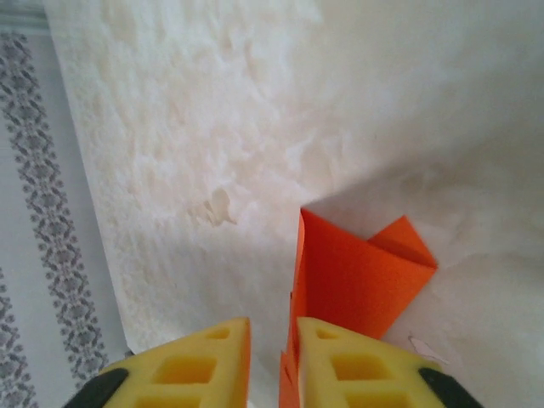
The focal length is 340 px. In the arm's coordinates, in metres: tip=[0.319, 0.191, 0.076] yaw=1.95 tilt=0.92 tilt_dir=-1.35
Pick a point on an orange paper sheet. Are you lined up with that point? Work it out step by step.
Orange paper sheet: at (354, 284)
Going straight down, the gripper lands at: (405, 264)
Error right in the picture ≈ -0.022 m
Error up in the picture ≈ -0.018 m
Picture right, in the arm's axes = (cos(yaw), sin(yaw)) = (cos(1.95), sin(1.95)) = (-0.370, 0.929)
Picture up, in the arm's axes = (-sin(yaw), cos(yaw)) = (-0.929, -0.370)
Move = error right × picture right + error up × picture up = -0.022 × (-0.370, 0.929) + (-0.018) × (-0.929, -0.370) = (0.025, -0.014) m
Target = tip + move = (0.319, 0.191) + (0.025, -0.014) = (0.344, 0.177) m
Distance to move = √(0.025² + (-0.014)²) = 0.029 m
Lined up (within 0.02 m)? 0.029 ≥ 0.02, so no
